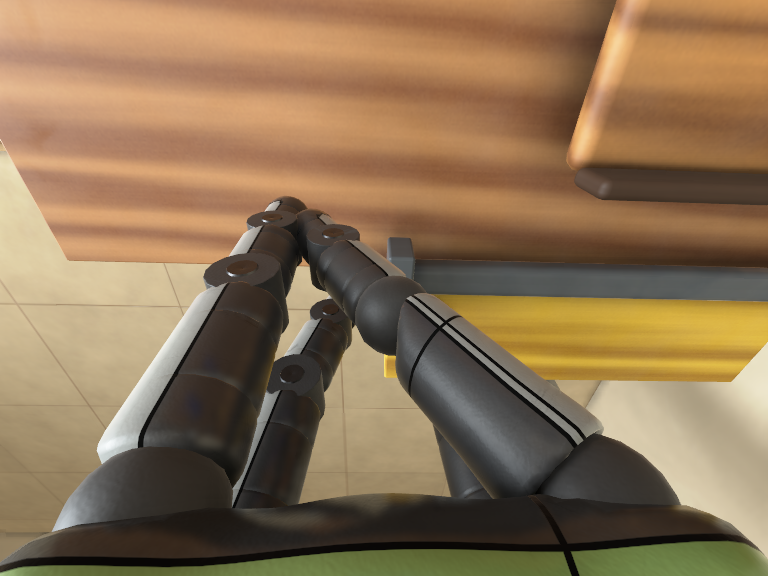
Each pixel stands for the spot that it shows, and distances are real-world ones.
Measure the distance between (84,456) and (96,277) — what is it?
1.289 meters

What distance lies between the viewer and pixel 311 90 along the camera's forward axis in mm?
187

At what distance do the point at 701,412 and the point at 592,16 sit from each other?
1391 mm

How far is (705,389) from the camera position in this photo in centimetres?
105.3

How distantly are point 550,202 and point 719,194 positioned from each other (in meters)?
0.086

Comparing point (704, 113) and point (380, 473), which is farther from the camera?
point (380, 473)

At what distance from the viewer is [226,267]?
0.080m

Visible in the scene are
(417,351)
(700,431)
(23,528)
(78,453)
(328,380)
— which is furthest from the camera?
(23,528)

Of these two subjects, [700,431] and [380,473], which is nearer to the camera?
[700,431]

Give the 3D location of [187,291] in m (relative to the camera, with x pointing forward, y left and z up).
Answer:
(1.214, 0.725, -0.013)

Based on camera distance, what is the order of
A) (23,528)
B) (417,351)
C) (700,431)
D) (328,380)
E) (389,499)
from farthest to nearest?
1. (23,528)
2. (700,431)
3. (328,380)
4. (417,351)
5. (389,499)

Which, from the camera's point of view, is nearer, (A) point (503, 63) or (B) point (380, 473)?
(A) point (503, 63)

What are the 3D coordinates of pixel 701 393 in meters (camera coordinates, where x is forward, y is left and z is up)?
(1.065, -1.028, -0.342)

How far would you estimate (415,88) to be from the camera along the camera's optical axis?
0.616 ft

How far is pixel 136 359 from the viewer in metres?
1.400

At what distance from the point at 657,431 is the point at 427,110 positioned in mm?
1567

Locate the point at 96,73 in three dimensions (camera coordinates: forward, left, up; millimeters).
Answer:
(181, 158, 118)

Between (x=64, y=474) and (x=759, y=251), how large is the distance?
2.896 metres

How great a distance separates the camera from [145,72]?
181mm

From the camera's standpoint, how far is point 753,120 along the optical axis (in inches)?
6.32

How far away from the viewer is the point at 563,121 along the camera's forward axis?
198 mm

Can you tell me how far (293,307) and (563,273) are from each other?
1147 mm

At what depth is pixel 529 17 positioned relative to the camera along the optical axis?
171 mm
